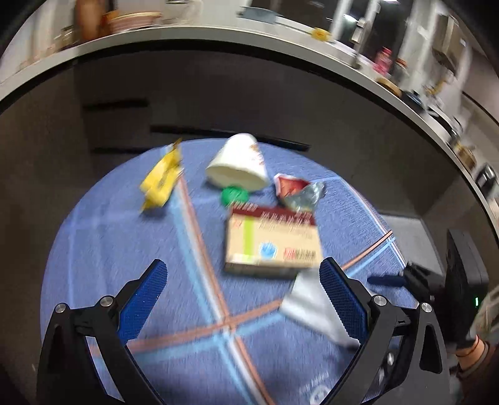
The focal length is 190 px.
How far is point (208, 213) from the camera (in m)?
0.25
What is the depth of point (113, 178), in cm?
25.0
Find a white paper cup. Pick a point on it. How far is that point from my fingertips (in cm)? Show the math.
Where the fingertips would meet: at (244, 258), depth ≈ 13.1 cm
White paper cup: at (238, 165), depth ≈ 26.1 cm
Ahead = object depth - fingertip depth = 26.1 - 13.1 = 13.0 cm
Right of the fingertips ≈ -0.9 cm
Down from the fingertips ≈ -9.5 cm
Total distance = √(ahead² + right² + down²) = √(13.0² + (-0.9)² + (-9.5)²) = 16.1 cm
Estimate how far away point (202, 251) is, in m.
0.21
